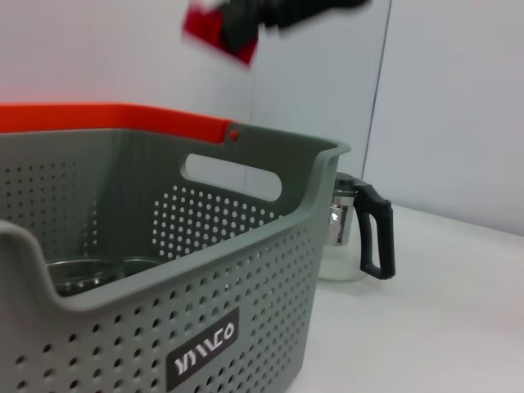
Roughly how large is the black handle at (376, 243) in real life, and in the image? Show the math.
Actual size ≈ 10.7 cm
Edge pixels: (370, 185), (380, 279)
Apparent size = √((380 - 370)² + (279 - 185)²) = 95 px
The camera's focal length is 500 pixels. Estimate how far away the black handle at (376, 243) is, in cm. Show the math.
Distance from the camera = focal length × actual size / apparent size = 500 × 10.7 / 95 = 56.3 cm
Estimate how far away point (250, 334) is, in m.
0.29
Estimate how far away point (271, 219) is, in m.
0.43
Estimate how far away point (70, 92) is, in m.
0.45
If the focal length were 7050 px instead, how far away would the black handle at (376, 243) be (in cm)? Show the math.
Distance from the camera = focal length × actual size / apparent size = 7050 × 10.7 / 95 = 794.1 cm
